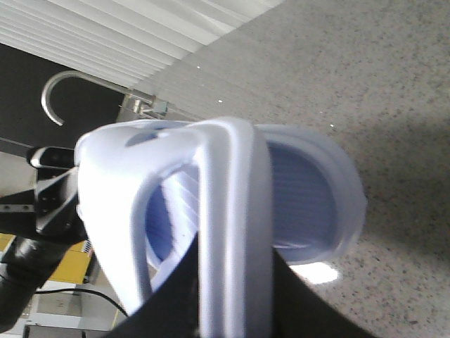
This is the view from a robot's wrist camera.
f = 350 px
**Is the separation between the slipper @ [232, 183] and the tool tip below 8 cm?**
yes

